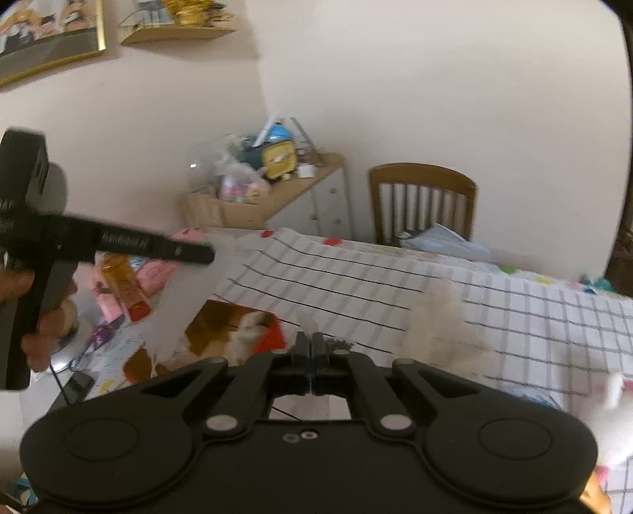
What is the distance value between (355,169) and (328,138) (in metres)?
0.179

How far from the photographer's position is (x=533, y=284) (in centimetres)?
42.5

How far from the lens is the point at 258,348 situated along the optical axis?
352 millimetres

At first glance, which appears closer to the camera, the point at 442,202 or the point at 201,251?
the point at 201,251

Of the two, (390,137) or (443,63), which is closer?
(443,63)

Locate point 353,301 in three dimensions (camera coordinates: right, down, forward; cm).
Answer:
(7.0, 5.3, 48.8)

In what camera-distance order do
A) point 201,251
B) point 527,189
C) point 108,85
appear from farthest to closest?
point 527,189 > point 108,85 > point 201,251

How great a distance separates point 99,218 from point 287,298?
617 millimetres

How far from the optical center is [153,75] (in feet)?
2.299

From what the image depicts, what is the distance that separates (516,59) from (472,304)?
940 millimetres

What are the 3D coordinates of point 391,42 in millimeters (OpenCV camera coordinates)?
(297, -850, 827)

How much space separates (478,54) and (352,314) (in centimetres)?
101.0

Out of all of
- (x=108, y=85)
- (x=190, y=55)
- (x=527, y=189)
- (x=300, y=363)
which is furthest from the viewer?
(x=527, y=189)

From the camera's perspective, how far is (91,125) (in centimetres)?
57.8

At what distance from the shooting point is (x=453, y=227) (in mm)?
1017

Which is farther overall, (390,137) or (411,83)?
(390,137)

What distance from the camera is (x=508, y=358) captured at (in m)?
0.326

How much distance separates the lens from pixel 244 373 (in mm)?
81

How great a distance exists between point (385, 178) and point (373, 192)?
0.088 m

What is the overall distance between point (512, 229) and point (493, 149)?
340 millimetres

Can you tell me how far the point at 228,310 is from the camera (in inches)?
17.50

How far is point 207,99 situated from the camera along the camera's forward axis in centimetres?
92.3

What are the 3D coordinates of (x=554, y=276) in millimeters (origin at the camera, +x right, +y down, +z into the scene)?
(1077, 28, 981)
